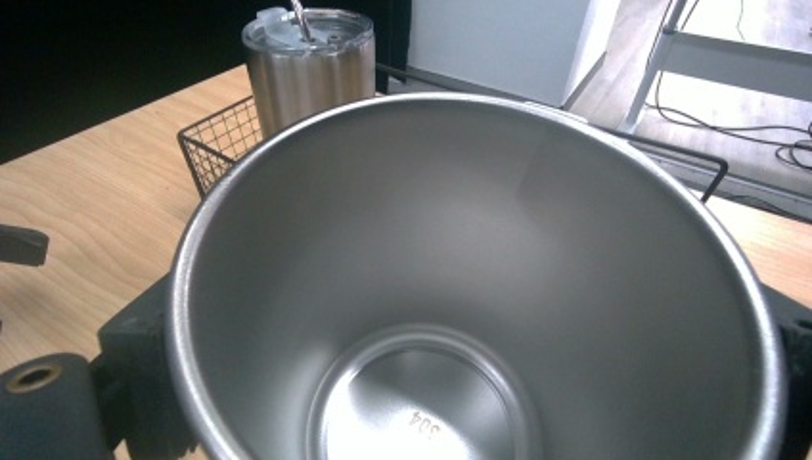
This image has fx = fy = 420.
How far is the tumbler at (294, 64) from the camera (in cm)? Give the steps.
Real size: about 8.3 cm
Edge pixels: (250, 76), (375, 44)
Size in the image = sqrt((375 - 250)^2 + (76 - 44)^2) = 129 px
Distance from the camera = focal length * real size / size in the image = 420 * 8.3 / 129 = 27.0 cm
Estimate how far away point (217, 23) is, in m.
1.038
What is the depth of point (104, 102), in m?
0.885
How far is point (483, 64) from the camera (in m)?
1.839
